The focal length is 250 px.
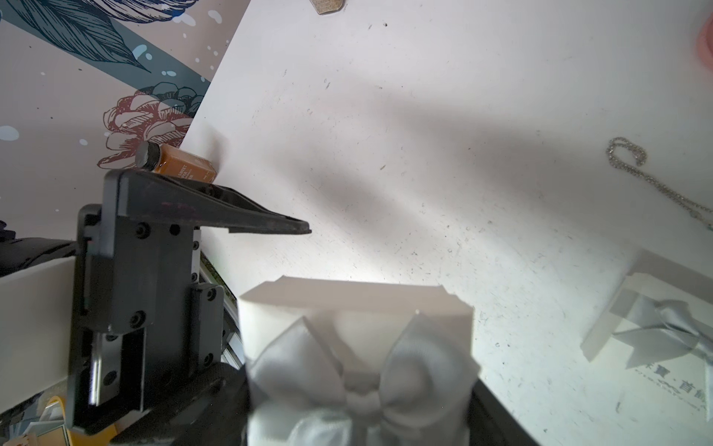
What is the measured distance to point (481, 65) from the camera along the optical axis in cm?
28.5

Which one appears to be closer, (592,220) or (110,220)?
(110,220)

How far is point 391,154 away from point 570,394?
28.0cm

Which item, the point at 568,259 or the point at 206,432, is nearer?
the point at 206,432

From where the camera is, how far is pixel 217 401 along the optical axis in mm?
69

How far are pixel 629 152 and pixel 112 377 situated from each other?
0.40m

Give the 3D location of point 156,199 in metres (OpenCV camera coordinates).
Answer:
(-0.090, -0.009, 0.114)

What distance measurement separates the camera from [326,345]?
0.07 metres

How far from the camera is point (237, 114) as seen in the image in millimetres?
464

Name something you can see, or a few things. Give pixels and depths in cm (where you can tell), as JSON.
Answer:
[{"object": "silver-grey bow", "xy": [416, 359], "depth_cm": 6.7}, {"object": "necklace", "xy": [632, 170]}]

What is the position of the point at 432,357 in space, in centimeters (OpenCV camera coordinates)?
(2.1, 3.4, 6.6)

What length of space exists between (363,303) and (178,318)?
0.433ft

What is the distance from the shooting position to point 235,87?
47.8 centimetres

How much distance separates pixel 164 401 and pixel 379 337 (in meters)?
0.14

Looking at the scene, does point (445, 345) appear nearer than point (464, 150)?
Yes

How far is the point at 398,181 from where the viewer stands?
31.0 centimetres

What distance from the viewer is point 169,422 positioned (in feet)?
0.40

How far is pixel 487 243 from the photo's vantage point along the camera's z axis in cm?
25.9
